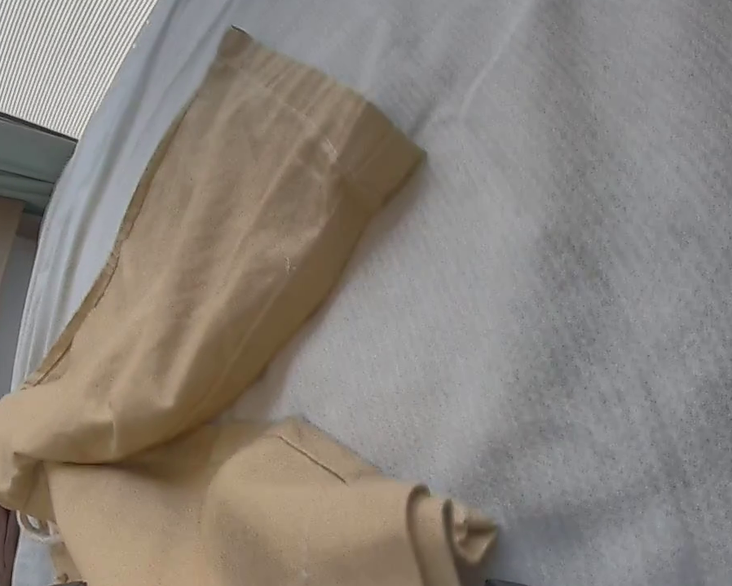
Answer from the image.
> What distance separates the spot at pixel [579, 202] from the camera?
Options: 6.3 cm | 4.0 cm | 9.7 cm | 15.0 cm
9.7 cm
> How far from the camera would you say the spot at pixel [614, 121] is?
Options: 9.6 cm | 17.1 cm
9.6 cm
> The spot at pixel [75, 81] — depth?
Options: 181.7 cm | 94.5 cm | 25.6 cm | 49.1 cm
94.5 cm
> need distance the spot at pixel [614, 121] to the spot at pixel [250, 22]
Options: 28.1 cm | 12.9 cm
28.1 cm
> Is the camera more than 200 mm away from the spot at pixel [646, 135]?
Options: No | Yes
No
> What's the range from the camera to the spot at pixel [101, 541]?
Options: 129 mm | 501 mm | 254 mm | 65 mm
129 mm
